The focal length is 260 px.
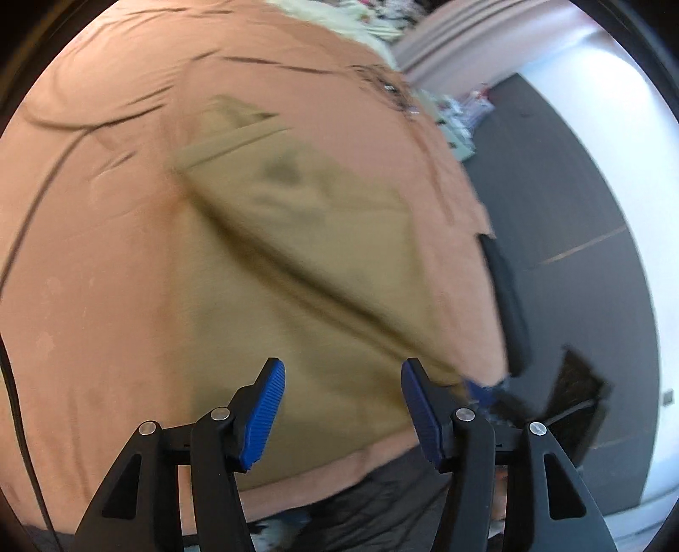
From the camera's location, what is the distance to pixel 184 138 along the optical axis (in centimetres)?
18.7

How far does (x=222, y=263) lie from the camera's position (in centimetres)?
16.7

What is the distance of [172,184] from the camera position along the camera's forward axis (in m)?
0.172

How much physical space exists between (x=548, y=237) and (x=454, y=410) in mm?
1539

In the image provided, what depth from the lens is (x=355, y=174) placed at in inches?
12.89

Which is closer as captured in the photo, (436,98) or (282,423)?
(282,423)

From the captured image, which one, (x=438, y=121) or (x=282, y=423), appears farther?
(x=438, y=121)

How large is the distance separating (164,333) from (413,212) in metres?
0.389

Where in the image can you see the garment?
(296, 263)

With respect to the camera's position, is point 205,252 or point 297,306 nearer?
point 205,252

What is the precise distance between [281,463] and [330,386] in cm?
6.9

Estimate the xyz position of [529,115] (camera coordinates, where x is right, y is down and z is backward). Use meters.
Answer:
(1.233, -1.157, -1.060)

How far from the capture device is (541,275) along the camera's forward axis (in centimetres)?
112.3

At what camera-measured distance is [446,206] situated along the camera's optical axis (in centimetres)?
52.7

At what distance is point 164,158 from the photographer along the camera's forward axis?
17.0cm

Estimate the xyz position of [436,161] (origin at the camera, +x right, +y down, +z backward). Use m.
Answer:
(0.260, -0.359, -0.616)

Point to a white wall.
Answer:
(627,169)

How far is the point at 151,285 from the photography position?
0.474ft

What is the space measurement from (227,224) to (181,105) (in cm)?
18.7
